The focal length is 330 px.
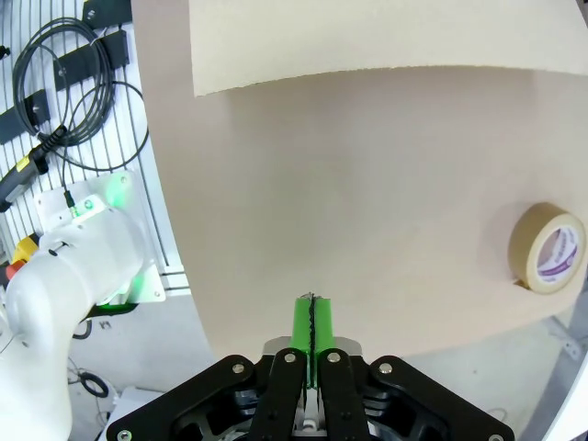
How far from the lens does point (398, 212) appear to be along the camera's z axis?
36.4 centimetres

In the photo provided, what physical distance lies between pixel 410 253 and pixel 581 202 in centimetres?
28.6

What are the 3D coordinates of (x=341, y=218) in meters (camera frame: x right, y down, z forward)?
(0.051, -0.010, 0.367)

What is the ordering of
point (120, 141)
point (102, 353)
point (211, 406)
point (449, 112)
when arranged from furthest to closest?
point (102, 353) > point (120, 141) > point (449, 112) > point (211, 406)

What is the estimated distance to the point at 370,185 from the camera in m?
0.35

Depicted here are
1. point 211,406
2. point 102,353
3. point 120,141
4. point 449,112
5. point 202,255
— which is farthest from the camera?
point 102,353

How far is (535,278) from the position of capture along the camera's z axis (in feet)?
1.12

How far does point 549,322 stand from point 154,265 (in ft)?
3.33

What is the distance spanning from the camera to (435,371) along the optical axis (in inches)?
63.60

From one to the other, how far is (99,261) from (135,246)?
3.60 inches

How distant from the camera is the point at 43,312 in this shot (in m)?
0.29

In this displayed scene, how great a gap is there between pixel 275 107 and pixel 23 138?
0.51 m

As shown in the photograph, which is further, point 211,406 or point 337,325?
point 337,325

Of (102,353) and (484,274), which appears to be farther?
(102,353)

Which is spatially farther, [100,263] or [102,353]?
[102,353]

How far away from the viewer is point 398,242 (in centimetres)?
37.6

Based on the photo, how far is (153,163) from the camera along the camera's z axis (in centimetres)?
49.5

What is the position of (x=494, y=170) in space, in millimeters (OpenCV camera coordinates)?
(238, -68, 344)

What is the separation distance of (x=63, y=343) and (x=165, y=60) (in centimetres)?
35.0

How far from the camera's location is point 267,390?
89 millimetres

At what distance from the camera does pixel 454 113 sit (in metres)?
0.32

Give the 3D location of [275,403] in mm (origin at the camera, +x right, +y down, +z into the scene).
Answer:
(-6, 48, 83)

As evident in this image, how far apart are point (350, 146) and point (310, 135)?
0.04 metres
